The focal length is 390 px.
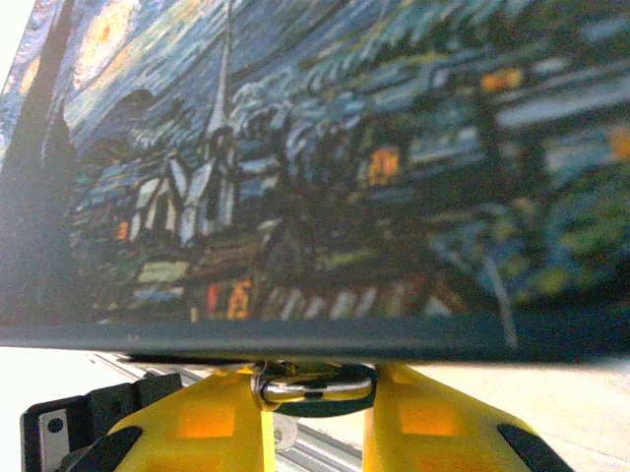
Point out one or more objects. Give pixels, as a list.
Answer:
- painted box lid [325, 167]

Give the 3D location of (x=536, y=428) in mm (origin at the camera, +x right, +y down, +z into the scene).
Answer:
(122, 103, 207)

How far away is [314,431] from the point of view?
1.142 feet

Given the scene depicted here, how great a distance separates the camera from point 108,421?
0.18 m

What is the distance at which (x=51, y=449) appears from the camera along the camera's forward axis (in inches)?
6.34

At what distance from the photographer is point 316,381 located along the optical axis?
0.08 metres

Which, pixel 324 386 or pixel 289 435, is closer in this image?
pixel 324 386

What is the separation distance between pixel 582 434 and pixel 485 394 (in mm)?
46

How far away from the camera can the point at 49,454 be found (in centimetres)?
16.0

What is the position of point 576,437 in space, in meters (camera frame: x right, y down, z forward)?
(0.135, 0.102, 0.195)

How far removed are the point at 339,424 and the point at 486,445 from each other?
28.9cm

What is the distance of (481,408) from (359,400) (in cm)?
2.3

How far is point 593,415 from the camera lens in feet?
0.60

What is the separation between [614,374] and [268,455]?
0.18m

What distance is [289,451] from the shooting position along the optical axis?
1.290 feet

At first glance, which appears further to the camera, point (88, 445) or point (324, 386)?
point (88, 445)

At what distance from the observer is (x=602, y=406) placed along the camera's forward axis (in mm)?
179

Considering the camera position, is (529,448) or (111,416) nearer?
(529,448)
